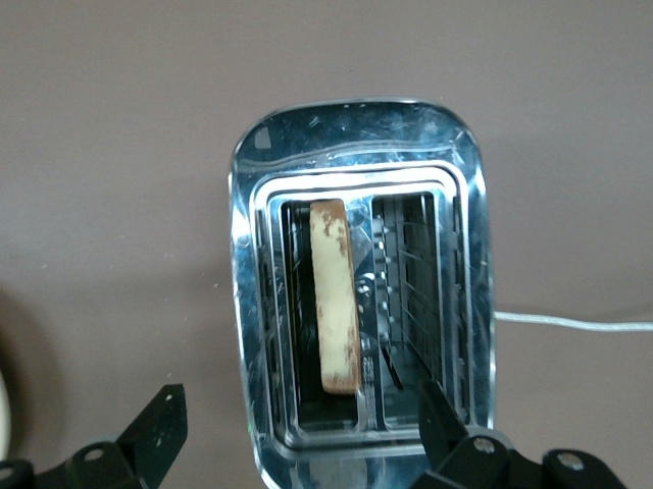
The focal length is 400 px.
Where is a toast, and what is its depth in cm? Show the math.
Pixel: (336, 296)
Endpoints: (328, 201), (342, 393)
Apparent span = √((342 - 328)² + (393 - 201)²) = 193 px
Real span ≈ 10.4 cm
Depth = focal length × real span / apparent span = 400 × 10.4 / 193 = 21.6 cm
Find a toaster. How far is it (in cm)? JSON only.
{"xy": [359, 131], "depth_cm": 22.0}
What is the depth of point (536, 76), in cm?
39.3
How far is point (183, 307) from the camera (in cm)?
41.0
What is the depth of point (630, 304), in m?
0.408
